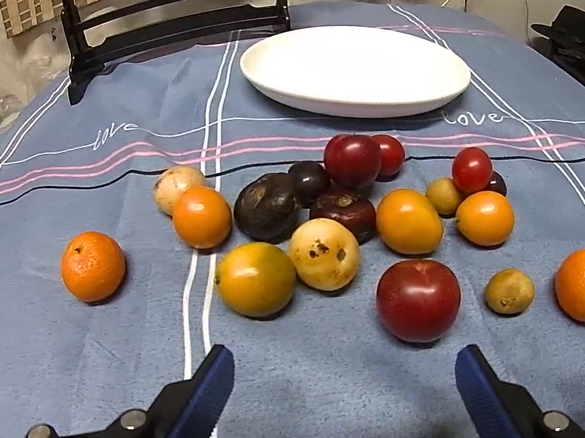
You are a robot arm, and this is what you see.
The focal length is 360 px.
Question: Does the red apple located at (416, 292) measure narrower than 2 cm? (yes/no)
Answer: no

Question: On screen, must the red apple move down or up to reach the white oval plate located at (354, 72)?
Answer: up

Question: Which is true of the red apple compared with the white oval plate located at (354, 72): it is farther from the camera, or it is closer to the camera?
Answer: closer

